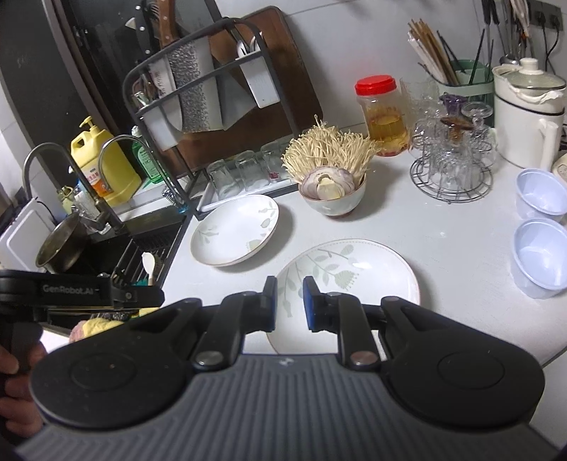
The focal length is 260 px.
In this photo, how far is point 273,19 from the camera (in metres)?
0.44

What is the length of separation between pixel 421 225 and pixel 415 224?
0.036 feet

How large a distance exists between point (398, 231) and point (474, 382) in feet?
1.24

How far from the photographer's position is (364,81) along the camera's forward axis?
50.1 cm

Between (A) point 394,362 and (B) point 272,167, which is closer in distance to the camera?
(A) point 394,362

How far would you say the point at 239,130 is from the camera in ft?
1.85

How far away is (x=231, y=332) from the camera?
0.07 meters

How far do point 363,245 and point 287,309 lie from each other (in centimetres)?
13.2

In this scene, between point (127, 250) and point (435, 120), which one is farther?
point (127, 250)

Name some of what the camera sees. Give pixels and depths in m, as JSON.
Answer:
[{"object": "knife rack", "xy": [250, 78], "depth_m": 0.424}]

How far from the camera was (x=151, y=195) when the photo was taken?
808 millimetres

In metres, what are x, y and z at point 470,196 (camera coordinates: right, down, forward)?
(0.323, -0.042, 0.382)

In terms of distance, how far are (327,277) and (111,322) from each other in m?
0.45

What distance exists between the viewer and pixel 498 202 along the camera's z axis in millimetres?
348

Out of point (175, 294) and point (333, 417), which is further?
point (175, 294)

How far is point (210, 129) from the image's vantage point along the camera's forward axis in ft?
1.60

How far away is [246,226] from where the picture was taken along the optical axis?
525mm

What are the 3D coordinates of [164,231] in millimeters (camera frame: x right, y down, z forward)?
(-346, 31, 680)
